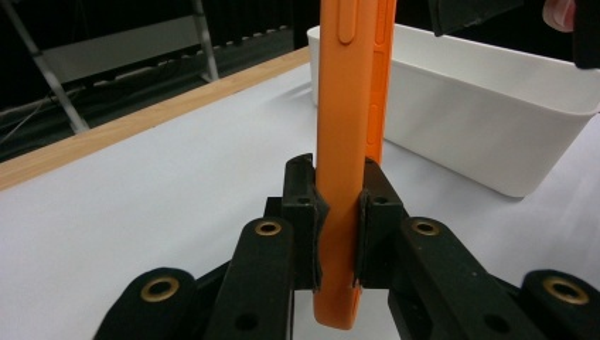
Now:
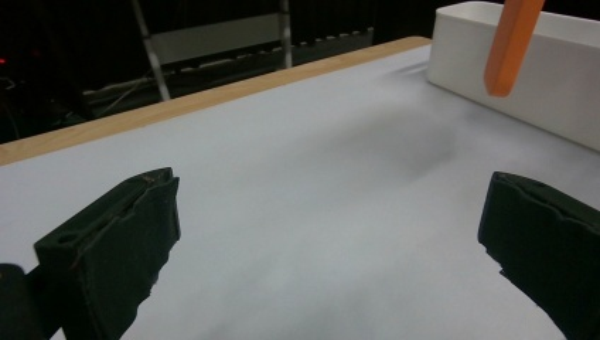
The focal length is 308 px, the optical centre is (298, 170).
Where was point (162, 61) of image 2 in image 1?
[62, 80]
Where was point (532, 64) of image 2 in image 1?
[402, 92]
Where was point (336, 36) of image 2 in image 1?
[263, 32]
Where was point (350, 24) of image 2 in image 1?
[276, 19]
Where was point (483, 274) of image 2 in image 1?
out of view
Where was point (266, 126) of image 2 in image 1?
[118, 192]
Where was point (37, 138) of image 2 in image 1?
out of view
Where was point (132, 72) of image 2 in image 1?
[32, 93]
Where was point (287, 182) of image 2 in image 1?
[126, 276]
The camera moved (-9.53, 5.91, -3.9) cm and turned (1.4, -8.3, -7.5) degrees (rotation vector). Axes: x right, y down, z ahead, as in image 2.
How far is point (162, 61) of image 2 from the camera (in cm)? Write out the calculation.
In image 1: (62, 80)
Lens distortion: small
With the camera's turn undone = (62, 80) rotated by (-1.4, 8.3, 7.5) degrees = (139, 71)
Disparity in x = 139 - 162 = -23 px
Pixels from centre = 139 - 298 = -159 px
Depth = (focal length * move right - pixels from centre * move ahead) / disparity = (308 * (-9.53) - (-159) * (-3.9)) / (-23) = (-2935.24 - 620.1) / (-23) = -3555.34 / (-23) = 154.6 cm
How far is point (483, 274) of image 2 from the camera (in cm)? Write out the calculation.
In image 1: out of view, so can't triangulate
Estimated depth: about 20.9 cm
